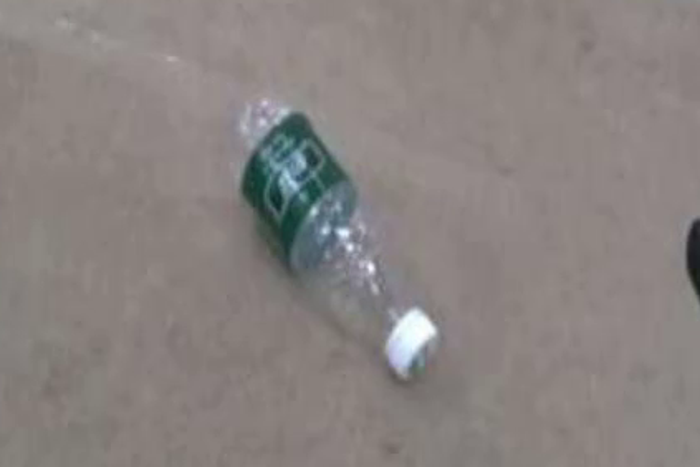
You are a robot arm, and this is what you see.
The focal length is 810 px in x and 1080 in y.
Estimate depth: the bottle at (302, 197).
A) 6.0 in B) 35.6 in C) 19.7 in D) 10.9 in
C
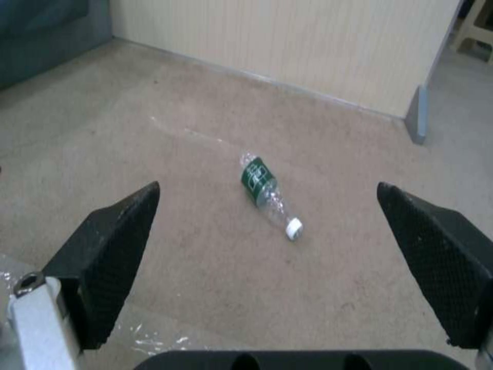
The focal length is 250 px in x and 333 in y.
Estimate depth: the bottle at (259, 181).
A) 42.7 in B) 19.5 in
B
